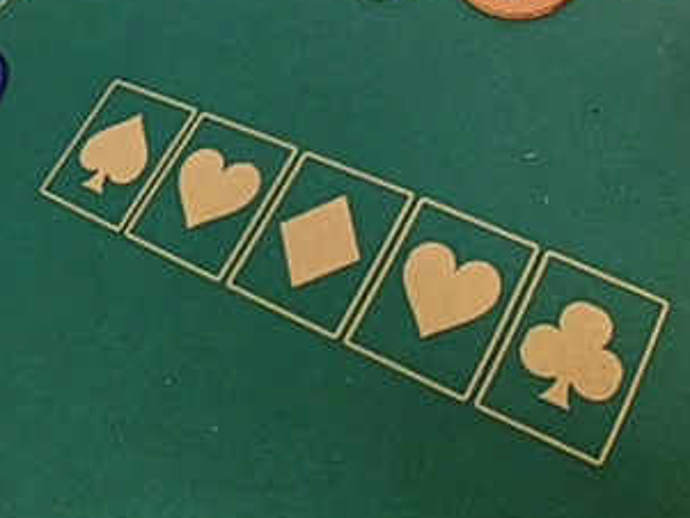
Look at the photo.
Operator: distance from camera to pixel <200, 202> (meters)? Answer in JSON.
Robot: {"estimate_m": 0.271}
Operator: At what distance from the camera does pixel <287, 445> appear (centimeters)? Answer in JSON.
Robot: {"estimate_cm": 23.4}
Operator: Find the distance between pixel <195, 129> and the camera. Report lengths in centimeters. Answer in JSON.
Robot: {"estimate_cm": 28.4}
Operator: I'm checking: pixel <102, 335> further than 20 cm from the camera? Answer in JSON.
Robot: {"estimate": true}
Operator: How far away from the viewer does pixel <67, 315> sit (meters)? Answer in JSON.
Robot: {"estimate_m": 0.264}
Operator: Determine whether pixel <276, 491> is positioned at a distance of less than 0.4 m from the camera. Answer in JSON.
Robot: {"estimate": true}
